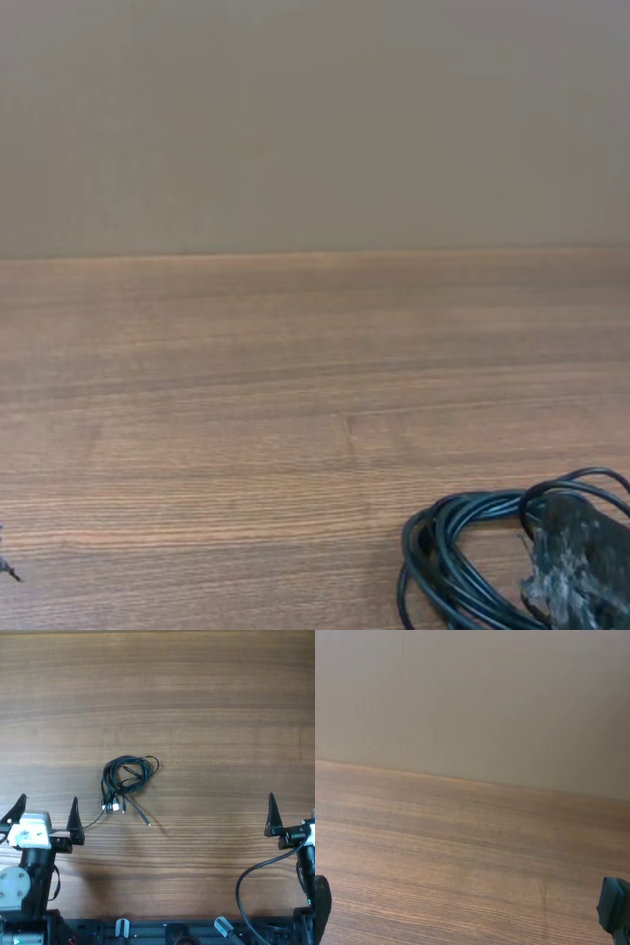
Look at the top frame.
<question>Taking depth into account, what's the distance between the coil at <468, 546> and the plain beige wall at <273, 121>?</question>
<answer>42.4 cm.</answer>
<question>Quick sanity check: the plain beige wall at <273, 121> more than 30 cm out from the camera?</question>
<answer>Yes.</answer>
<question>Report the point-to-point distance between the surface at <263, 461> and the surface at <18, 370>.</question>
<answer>21.1 cm.</answer>
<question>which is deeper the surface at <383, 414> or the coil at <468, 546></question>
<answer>The surface at <383, 414>.</answer>
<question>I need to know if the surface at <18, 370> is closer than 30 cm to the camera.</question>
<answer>No.</answer>
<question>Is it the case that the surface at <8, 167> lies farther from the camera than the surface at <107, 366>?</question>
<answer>Yes.</answer>
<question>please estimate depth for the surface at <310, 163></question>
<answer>58.6 cm.</answer>
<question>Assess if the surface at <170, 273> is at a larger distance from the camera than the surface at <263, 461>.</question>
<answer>Yes.</answer>
